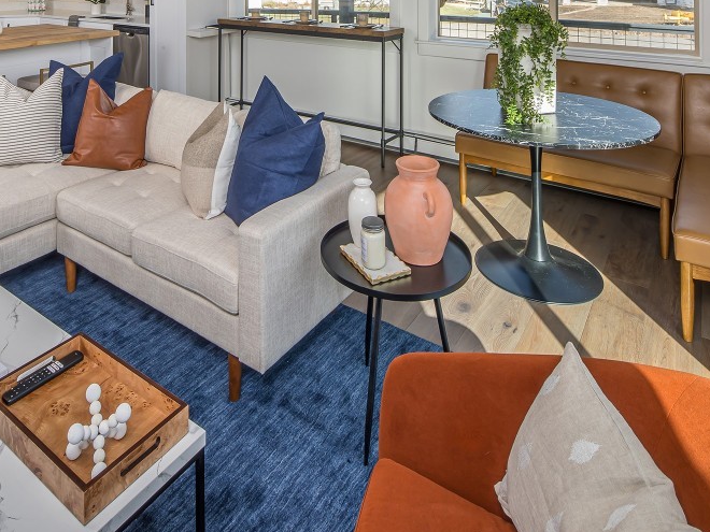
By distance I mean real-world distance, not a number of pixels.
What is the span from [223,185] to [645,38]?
312 cm

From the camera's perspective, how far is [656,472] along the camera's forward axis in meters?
0.97

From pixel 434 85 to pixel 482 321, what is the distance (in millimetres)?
2697

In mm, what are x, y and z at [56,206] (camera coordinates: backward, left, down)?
(-2704, 1340, -264)

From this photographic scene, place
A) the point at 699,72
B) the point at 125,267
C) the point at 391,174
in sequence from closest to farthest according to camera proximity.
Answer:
the point at 125,267
the point at 699,72
the point at 391,174

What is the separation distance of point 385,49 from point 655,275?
8.81 ft

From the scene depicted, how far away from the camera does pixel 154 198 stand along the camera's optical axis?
2.62m

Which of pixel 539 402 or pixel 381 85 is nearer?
pixel 539 402

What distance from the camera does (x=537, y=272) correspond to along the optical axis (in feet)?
10.3

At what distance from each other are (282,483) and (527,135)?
1.67m

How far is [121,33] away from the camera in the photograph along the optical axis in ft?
16.9

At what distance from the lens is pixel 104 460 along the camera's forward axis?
51.2 inches

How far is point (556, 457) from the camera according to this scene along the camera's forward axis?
3.39ft

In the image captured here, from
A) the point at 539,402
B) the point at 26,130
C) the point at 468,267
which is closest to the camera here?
the point at 539,402

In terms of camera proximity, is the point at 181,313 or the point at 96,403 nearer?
the point at 96,403

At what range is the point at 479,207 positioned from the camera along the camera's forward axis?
400 centimetres

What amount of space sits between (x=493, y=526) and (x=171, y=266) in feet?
4.82

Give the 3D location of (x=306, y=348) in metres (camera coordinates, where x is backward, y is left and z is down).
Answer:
(-2.47, 0.20, 0.32)

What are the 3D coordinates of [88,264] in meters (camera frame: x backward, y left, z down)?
(-2.62, 1.15, 0.00)

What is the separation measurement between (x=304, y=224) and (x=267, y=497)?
2.89 feet

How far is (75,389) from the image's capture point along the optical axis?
4.97ft

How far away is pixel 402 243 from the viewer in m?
1.99

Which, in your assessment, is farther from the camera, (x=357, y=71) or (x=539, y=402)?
(x=357, y=71)
